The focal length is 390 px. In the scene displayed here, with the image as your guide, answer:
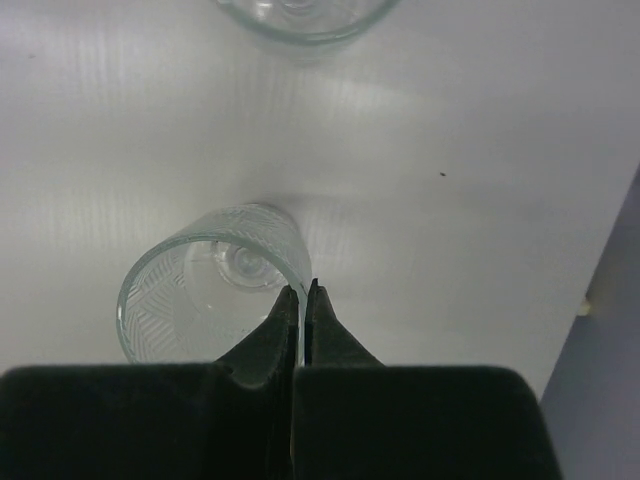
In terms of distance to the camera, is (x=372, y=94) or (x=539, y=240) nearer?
(x=372, y=94)

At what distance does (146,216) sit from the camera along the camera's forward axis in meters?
0.239

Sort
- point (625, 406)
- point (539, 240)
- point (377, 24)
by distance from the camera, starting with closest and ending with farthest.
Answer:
point (377, 24), point (539, 240), point (625, 406)

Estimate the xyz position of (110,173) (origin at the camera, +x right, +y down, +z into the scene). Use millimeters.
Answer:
(-125, -40, 229)

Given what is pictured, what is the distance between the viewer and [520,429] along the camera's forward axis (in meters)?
0.031

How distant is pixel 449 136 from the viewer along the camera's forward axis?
233 millimetres

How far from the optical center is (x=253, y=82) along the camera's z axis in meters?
0.216

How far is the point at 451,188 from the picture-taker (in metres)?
0.243

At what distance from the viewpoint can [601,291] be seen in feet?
0.972

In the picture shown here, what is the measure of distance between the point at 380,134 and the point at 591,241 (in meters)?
0.164

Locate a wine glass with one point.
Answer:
(200, 290)

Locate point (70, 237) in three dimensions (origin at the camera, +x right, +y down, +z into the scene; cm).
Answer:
(-15.6, -0.3, 24.1)

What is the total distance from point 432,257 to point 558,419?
0.197m

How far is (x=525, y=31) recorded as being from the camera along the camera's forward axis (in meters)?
0.215

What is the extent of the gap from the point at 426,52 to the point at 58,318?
11.21 inches

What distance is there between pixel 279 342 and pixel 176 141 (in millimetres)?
174

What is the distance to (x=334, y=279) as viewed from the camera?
26.1cm

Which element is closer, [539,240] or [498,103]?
[498,103]
